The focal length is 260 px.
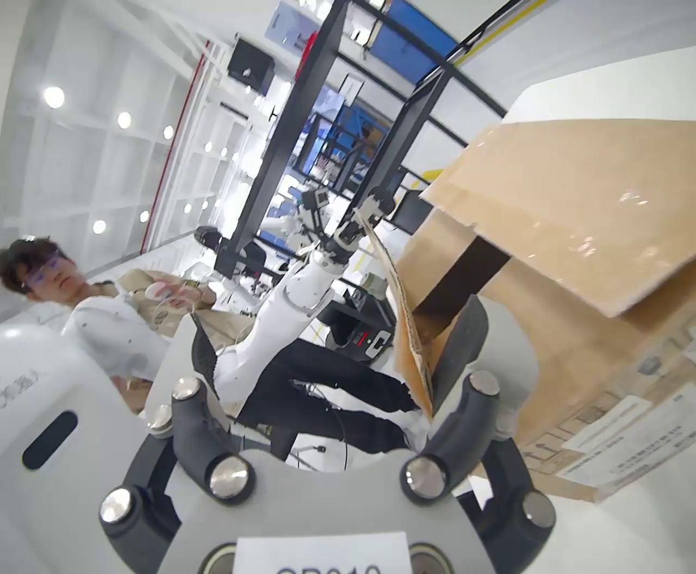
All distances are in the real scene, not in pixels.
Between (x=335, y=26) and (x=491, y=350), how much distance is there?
0.940m

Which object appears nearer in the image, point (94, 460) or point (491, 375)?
point (491, 375)

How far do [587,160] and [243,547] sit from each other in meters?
0.270

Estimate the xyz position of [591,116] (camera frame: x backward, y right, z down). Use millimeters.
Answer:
(-360, 387, -259)

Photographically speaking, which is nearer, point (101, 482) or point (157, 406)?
point (157, 406)

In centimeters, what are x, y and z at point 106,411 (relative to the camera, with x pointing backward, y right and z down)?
(-30.1, -27.8, 15.1)

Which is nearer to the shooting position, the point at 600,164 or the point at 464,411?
the point at 464,411

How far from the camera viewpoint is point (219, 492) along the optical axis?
0.052 metres

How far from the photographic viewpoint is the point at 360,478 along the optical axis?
5.7cm

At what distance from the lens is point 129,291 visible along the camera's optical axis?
831mm

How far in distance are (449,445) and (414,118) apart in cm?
88.8

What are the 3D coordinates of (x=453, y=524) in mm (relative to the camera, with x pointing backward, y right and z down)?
(-49, 22, 47)

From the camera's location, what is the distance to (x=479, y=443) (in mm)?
62

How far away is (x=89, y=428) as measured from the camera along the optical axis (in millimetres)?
276

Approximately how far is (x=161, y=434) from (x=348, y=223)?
436 millimetres

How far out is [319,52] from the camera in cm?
67.8

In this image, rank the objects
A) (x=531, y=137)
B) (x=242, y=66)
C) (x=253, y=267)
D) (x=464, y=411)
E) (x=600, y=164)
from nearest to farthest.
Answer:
(x=464, y=411) → (x=600, y=164) → (x=531, y=137) → (x=253, y=267) → (x=242, y=66)

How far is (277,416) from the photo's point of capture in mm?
851

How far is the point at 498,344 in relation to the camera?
0.256 feet

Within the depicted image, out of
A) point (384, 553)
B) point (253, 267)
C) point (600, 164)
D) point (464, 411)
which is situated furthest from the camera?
point (253, 267)

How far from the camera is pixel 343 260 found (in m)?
0.510

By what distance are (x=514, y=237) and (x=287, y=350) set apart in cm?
82.1

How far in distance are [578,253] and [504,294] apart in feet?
0.175
